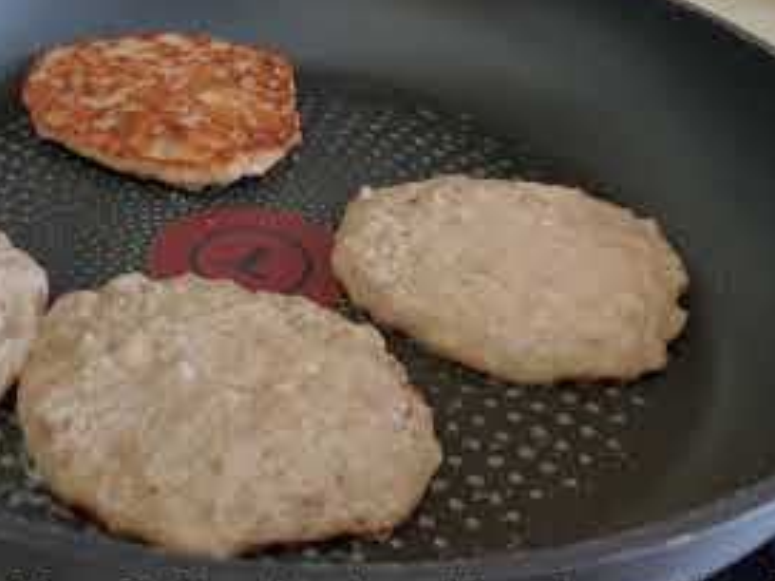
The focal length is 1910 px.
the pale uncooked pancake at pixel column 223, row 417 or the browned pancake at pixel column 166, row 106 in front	the pale uncooked pancake
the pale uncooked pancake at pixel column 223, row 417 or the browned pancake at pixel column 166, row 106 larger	the pale uncooked pancake
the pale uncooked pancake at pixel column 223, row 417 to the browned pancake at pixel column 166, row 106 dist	12 centimetres
